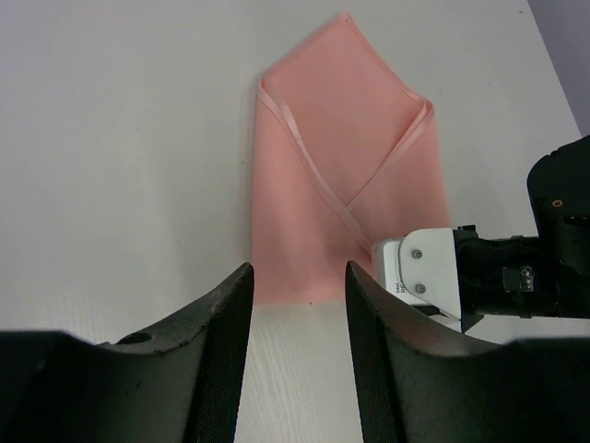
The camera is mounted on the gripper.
<question>Distance from the surface at (480,137) to the surface at (245,98)?
[1] 33.5 cm [2] 17.4 cm</question>
<answer>[1] 33.5 cm</answer>
<question>Let me know whether the surface at (382,25) is farther from the camera than 90 cm.
[1] Yes [2] No</question>
<answer>[2] No</answer>
<question>From the camera's point of view, is the surface at (480,137) or the surface at (212,310) farther away?
[1] the surface at (212,310) [2] the surface at (480,137)</question>
<answer>[2] the surface at (480,137)</answer>
<question>The surface at (90,218) and the surface at (537,413): which one is nearer to the camera?
[1] the surface at (90,218) [2] the surface at (537,413)</question>
<answer>[2] the surface at (537,413)</answer>
<question>From where this photo was taken, how far away is the surface at (245,98)?
[1] 21.3 cm [2] 37.3 cm</question>
<answer>[2] 37.3 cm</answer>
<question>How much distance lies between the surface at (537,413) and the surface at (508,173), point to point?
[1] 33.1 cm [2] 55.4 cm [3] 92.9 cm</question>
<answer>[2] 55.4 cm</answer>
<question>What is the direct line distance between the surface at (90,218) and the surface at (382,25)?
[1] 25.1 cm [2] 42.3 cm</question>
<answer>[2] 42.3 cm</answer>
<question>Estimate the camera's range to the surface at (508,173).
[1] 23.8 cm [2] 50.7 cm [3] 107.9 cm</question>
<answer>[2] 50.7 cm</answer>
